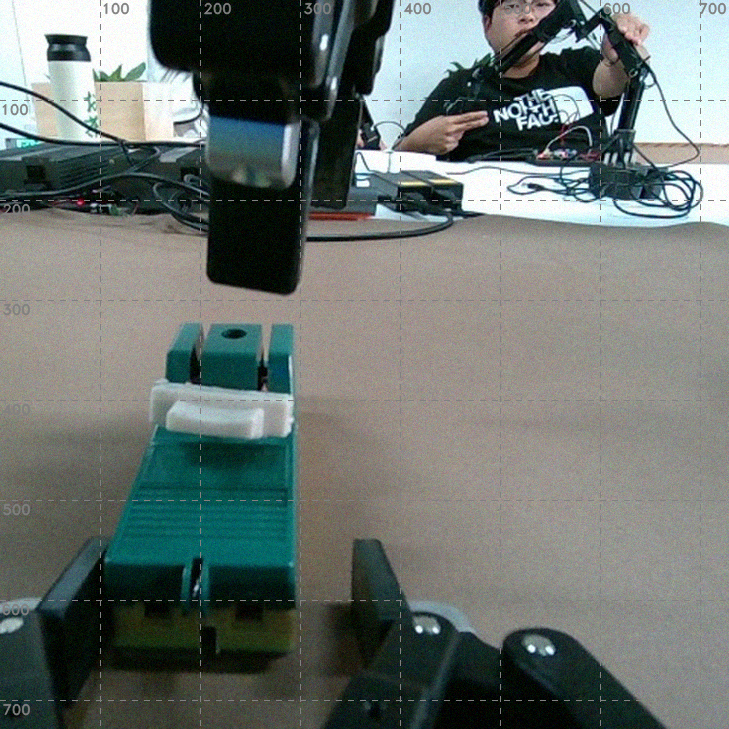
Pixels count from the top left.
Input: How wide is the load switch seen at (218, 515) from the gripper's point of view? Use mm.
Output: 42
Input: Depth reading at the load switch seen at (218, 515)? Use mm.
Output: 143
